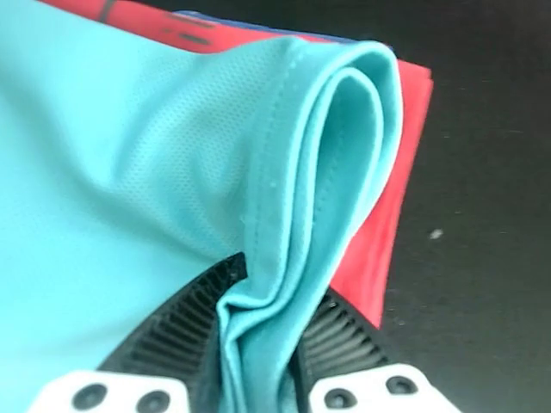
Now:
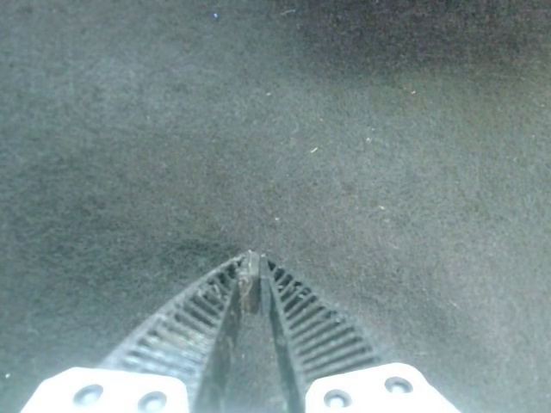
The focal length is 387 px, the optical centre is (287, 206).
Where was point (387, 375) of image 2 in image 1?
on the gripper
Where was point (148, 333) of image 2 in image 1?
moved
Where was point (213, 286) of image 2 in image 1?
moved
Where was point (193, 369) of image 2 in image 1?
moved
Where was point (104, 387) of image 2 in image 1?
on the gripper
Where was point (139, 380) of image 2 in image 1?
on the gripper
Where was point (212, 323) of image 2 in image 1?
moved
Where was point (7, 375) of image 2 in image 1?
out of view
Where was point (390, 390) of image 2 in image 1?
on the gripper
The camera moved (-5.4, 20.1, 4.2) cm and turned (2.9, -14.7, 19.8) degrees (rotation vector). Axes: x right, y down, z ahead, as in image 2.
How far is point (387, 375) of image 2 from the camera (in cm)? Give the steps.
Same point in image 1: it moves with the camera, so can't triangulate
Depth ≈ 7.7 cm
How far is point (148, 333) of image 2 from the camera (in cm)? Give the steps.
Same point in image 1: it moved, so can't triangulate
Depth ≈ 9.0 cm
